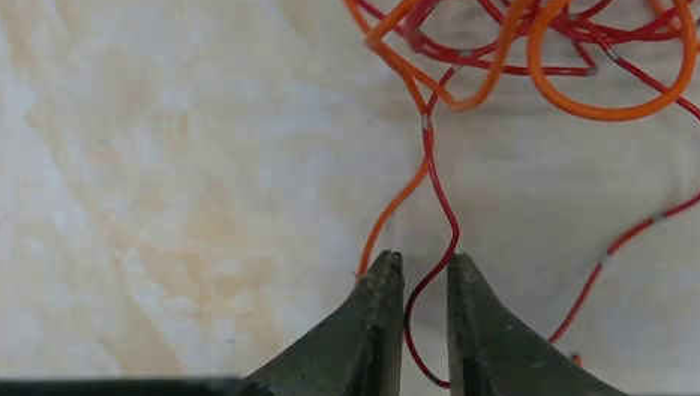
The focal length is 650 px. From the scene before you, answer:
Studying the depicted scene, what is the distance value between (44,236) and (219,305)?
0.065 m

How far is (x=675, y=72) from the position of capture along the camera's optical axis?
0.404 feet

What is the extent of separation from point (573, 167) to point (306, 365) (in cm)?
8.0

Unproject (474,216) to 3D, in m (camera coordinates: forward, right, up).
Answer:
(0.151, 0.030, -0.004)

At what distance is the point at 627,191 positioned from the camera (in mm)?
134

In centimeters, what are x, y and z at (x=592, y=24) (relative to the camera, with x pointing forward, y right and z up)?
(12.6, 4.9, 3.5)

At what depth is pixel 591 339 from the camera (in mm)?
146

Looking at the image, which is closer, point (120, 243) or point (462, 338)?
point (462, 338)

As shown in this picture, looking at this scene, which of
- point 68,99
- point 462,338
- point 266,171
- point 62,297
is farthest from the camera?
point 62,297

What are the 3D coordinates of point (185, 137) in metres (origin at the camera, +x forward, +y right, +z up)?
(0.180, -0.044, 0.016)

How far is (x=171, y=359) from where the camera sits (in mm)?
205

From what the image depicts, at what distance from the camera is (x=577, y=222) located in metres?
0.140

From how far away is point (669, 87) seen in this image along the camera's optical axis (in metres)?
0.124

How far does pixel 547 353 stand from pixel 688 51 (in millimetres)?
62

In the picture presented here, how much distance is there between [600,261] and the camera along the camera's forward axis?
14.0cm

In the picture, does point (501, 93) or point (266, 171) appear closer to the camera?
point (501, 93)

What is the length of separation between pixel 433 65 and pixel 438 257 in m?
0.046

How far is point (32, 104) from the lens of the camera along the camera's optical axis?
20.0cm

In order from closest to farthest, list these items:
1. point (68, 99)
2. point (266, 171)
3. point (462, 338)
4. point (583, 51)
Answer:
point (462, 338) < point (583, 51) < point (266, 171) < point (68, 99)

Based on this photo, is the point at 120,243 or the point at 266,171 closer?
the point at 266,171

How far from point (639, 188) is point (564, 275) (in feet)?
0.087

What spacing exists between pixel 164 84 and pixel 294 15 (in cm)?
4.4

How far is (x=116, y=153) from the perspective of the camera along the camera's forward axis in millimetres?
192
